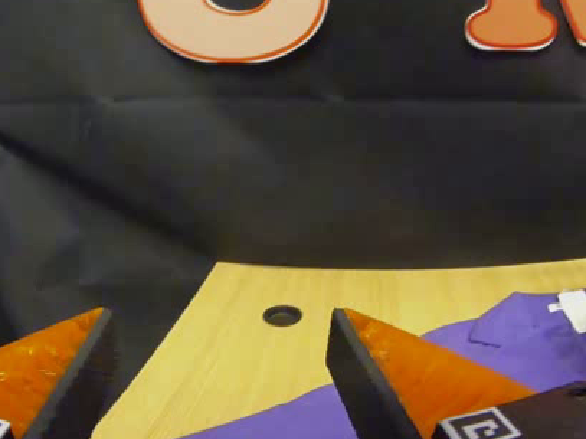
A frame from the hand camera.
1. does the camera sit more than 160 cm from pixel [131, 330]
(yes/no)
No.
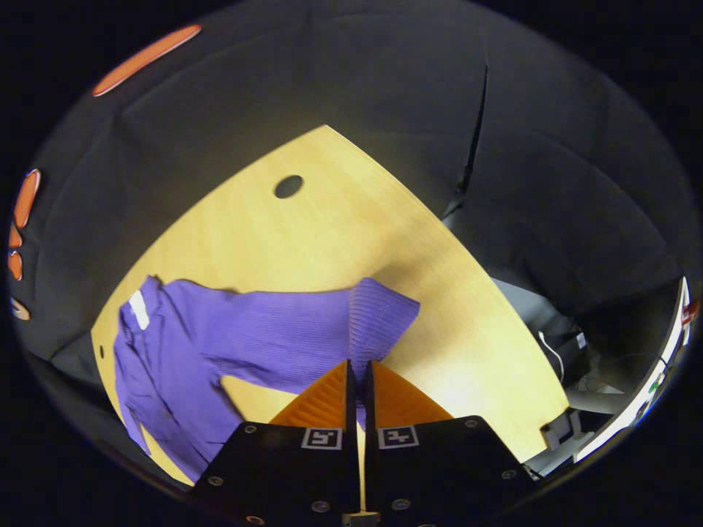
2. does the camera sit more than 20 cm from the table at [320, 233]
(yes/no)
Yes.
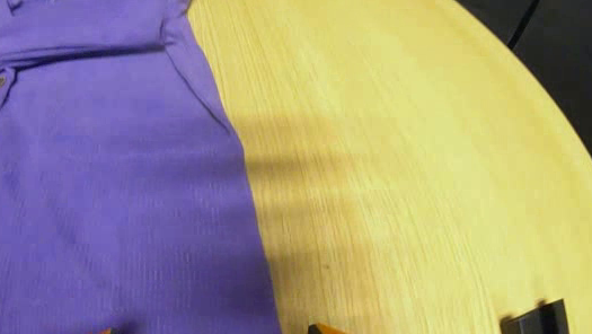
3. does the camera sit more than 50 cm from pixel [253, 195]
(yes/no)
No.
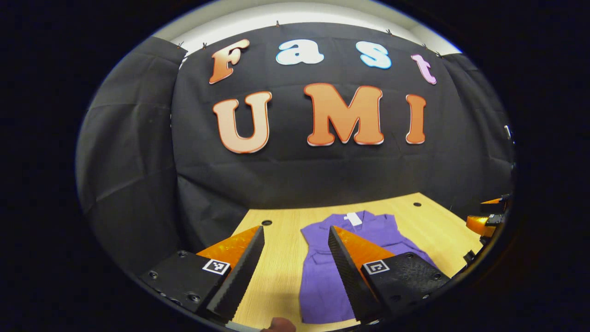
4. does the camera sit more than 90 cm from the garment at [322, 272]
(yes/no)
No.
